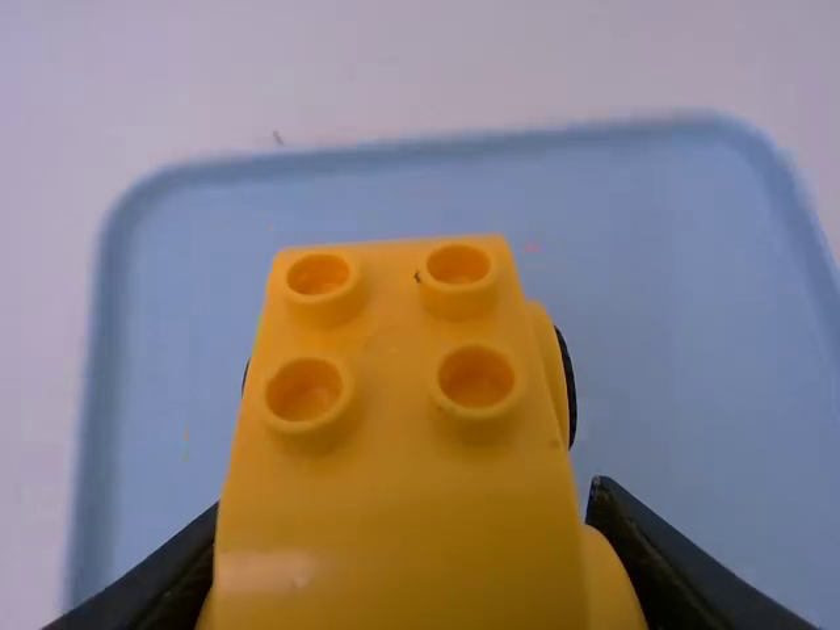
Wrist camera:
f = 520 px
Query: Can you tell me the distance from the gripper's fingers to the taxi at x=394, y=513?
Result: 1.8 inches
